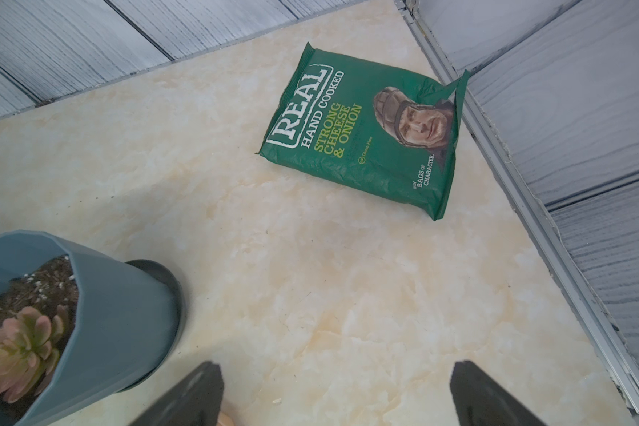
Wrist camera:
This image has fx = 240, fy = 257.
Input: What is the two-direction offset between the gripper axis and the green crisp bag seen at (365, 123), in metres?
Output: right by 0.034 m, up by 0.050 m
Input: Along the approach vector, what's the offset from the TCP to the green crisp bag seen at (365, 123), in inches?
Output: roughly 10.5 in
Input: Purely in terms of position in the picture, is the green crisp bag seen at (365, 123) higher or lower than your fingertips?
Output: higher
